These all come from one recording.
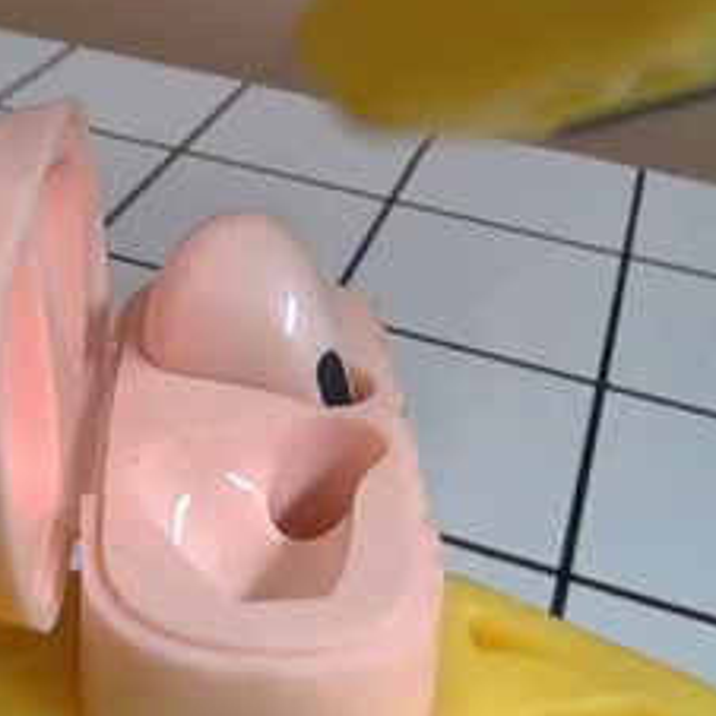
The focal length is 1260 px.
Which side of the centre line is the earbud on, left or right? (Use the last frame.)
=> left
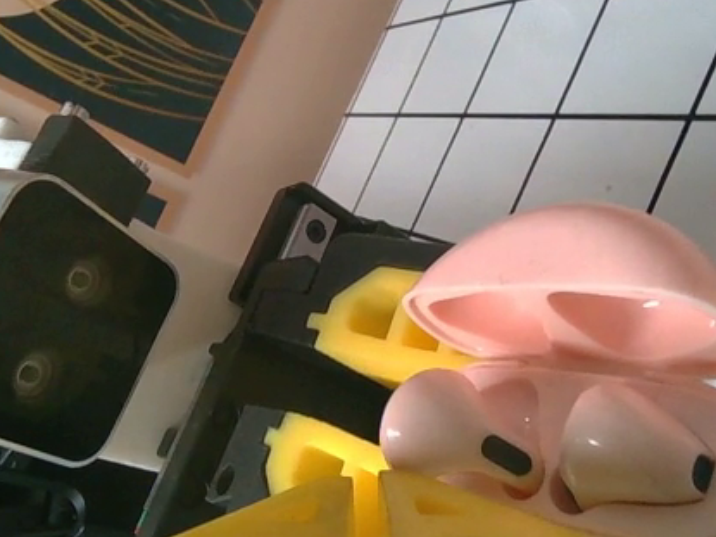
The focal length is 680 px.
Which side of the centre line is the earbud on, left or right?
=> right
